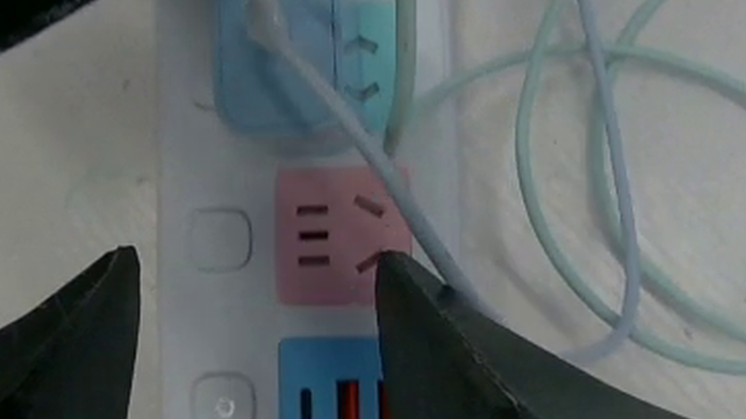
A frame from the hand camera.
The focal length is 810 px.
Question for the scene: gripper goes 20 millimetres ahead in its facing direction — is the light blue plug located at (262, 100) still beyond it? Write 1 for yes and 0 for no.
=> 1
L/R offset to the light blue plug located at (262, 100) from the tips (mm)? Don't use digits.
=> right: one millimetre
